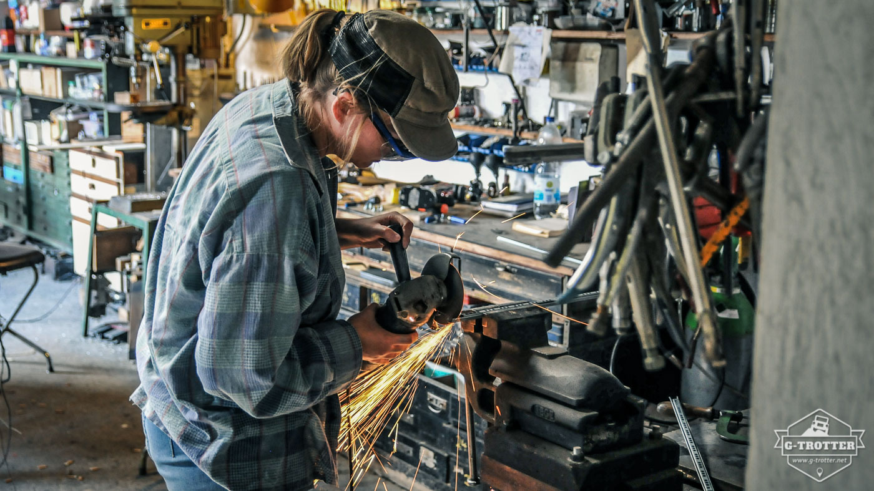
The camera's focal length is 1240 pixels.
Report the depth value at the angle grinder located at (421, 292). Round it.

2.0 m.

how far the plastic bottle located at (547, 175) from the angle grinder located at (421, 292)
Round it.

2.0 m.

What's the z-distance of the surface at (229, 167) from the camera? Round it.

1.8 m.

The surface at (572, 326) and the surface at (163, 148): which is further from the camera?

The surface at (163, 148).

